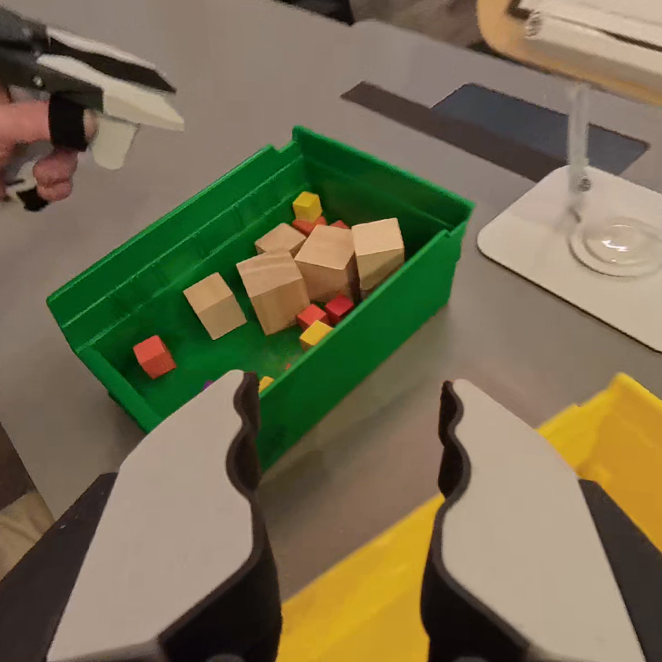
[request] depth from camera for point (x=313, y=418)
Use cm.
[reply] 38.2 cm.
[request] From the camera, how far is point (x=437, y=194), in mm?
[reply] About 401 mm from the camera.
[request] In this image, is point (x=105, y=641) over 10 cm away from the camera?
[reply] no
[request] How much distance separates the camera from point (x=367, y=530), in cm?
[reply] About 32.9 cm.
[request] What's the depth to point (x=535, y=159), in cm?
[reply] Depth: 57.2 cm.
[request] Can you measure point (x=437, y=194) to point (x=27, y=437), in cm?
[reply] It's about 42.6 cm.
